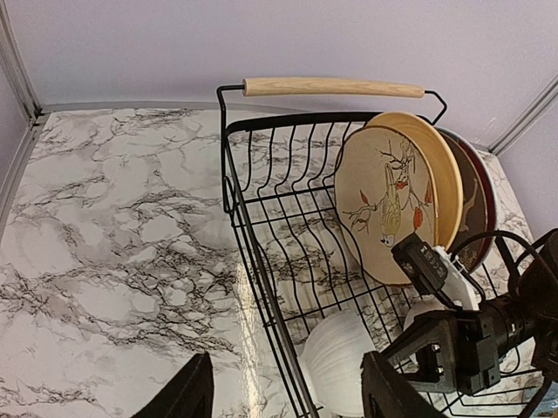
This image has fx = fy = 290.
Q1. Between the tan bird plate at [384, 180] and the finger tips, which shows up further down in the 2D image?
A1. the finger tips

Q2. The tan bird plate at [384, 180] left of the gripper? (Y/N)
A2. N

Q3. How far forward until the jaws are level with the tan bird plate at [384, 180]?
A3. around 27.1 centimeters

